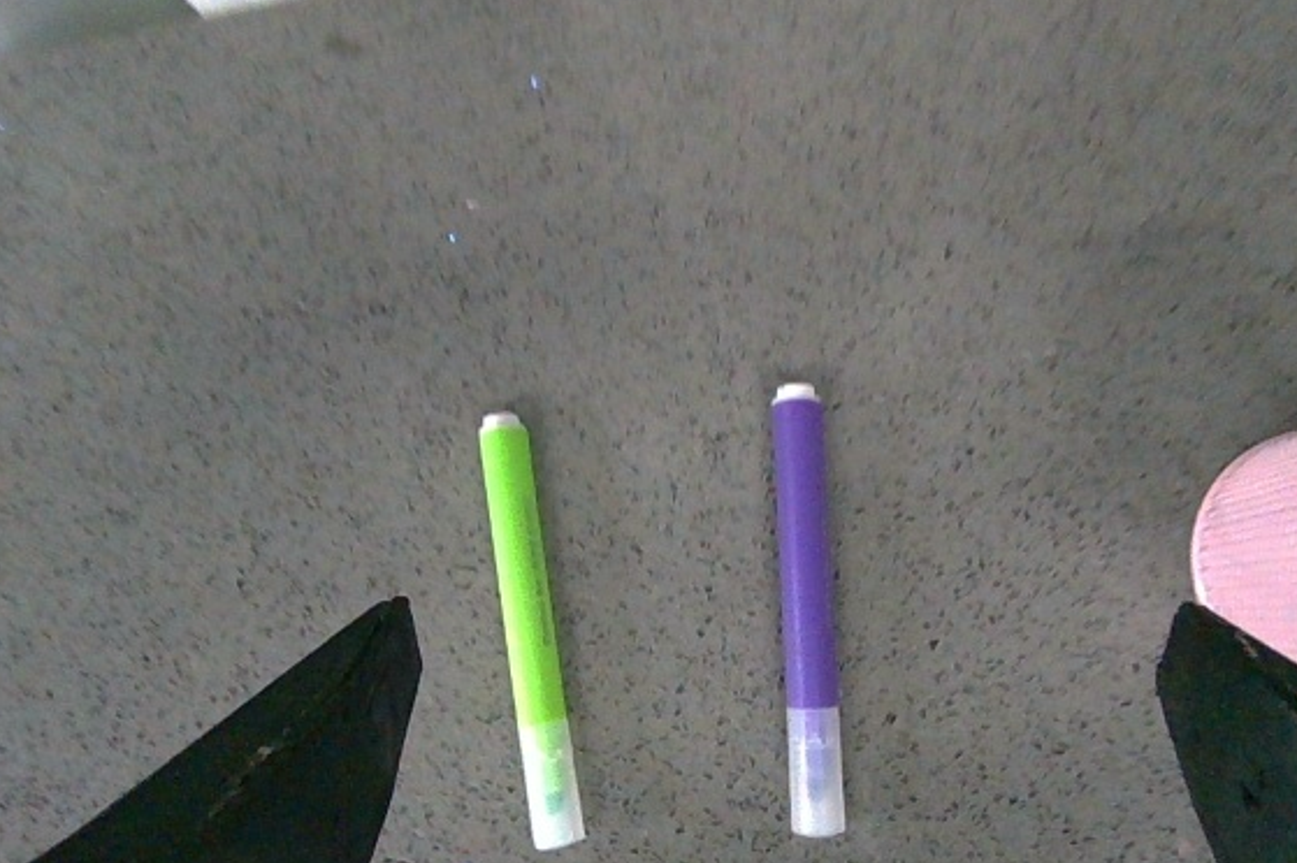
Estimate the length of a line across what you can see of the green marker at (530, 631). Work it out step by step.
True span ≈ 13.0 cm
Opposite edges: (500, 413), (560, 845)
Span in pixels = √((560 − 500)² + (845 − 413)²) = 436 px
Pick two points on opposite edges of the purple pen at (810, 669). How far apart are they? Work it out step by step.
True span ≈ 13.2 cm
Opposite edges: (797, 383), (818, 835)
Span in pixels = √((818 − 797)² + (835 − 383)²) = 452 px
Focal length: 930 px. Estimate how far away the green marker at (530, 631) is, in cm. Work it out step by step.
Depth = focal length × true span ÷ span in pixels = 930 × 13.0 ÷ 436 = 27.7 cm
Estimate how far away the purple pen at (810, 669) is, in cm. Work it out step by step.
Depth = focal length × true span ÷ span in pixels = 930 × 13.2 ÷ 452 = 27.2 cm
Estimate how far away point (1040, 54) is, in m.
0.31
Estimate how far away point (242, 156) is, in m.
0.34
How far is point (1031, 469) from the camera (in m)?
0.28
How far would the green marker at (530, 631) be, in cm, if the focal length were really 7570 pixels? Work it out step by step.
Depth = focal length × true span ÷ span in pixels = 7570 × 13.0 ÷ 436 = 225.7 cm
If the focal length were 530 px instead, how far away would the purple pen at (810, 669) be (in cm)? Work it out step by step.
Depth = focal length × true span ÷ span in pixels = 530 × 13.2 ÷ 452 = 15.5 cm
